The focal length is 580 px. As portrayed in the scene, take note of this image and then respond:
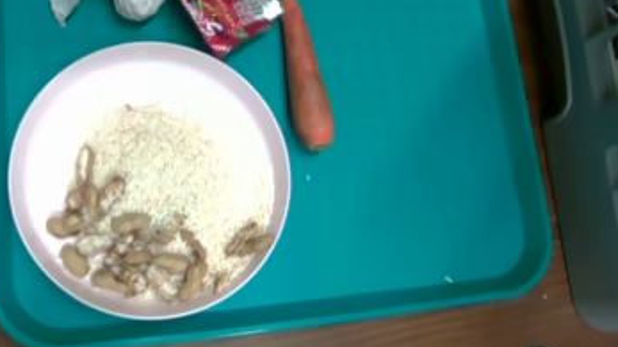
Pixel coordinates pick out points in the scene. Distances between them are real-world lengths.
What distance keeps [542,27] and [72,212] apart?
41.1 centimetres

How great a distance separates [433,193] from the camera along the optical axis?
1.519ft

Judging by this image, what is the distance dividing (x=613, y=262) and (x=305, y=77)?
266 mm

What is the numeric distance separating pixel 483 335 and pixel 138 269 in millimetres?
264

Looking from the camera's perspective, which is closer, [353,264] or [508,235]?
[353,264]

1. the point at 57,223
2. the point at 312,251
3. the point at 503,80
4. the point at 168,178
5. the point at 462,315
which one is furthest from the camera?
the point at 503,80

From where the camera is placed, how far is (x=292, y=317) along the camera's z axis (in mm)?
399

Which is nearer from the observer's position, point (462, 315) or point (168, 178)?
point (168, 178)

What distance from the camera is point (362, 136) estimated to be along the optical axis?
451 millimetres

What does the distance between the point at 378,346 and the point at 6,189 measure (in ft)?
0.916

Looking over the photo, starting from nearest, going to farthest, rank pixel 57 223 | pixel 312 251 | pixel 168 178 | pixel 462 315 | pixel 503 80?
pixel 57 223, pixel 168 178, pixel 312 251, pixel 462 315, pixel 503 80

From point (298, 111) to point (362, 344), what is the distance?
17.3 cm

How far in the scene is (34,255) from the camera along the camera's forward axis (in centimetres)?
34.0

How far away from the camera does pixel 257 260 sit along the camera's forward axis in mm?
389

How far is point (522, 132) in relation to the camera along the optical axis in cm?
48.7

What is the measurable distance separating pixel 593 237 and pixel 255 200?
0.862ft

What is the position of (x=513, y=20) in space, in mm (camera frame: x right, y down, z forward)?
(175, -132, 522)

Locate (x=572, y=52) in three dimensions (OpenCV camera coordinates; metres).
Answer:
(0.205, -0.096, 0.482)

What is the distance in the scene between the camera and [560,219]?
0.499 m

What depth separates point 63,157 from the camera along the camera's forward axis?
1.205 feet

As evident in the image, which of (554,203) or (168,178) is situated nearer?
(168,178)

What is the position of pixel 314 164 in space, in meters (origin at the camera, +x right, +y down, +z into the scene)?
(0.003, -0.007, 0.433)

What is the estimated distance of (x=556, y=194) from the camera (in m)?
0.502
